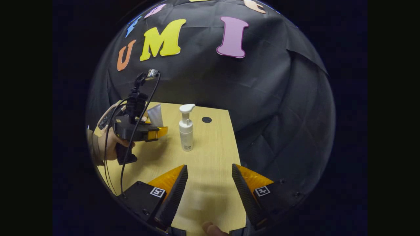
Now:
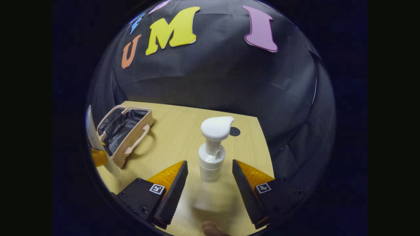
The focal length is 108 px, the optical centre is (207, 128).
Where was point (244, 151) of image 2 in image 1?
[213, 134]
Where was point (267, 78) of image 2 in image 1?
[235, 79]
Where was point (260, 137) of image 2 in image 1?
[227, 125]
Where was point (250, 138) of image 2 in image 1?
[219, 125]
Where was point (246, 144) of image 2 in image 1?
[215, 129]
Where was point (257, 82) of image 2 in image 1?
[227, 82]
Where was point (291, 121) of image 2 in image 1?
[261, 114]
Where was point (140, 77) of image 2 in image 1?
[133, 80]
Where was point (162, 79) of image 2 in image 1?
[152, 82]
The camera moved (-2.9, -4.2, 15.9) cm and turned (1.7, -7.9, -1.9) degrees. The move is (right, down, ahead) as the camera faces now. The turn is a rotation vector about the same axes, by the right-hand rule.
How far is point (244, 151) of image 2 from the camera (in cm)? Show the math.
Match in image 1: (213, 134)
Lens distortion: too large to triangulate
Estimated depth ≈ 35.5 cm
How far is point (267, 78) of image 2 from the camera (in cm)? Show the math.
Match in image 1: (235, 79)
Lens distortion: too large to triangulate
Estimated depth ≈ 43.7 cm
